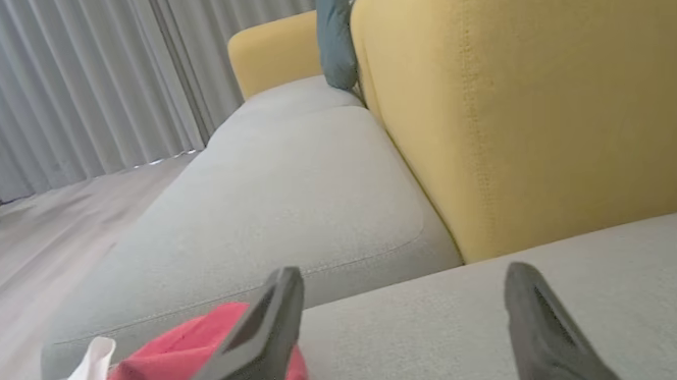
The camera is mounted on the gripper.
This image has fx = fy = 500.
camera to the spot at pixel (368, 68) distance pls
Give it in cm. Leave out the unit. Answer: 168.3
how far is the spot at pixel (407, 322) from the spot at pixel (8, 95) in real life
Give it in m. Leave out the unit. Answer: 4.134
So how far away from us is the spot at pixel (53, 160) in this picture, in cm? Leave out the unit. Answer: 387.1
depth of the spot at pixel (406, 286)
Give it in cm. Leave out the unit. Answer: 45.1
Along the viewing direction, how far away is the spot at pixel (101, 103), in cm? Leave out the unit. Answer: 374.4
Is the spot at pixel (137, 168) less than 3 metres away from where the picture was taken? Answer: No
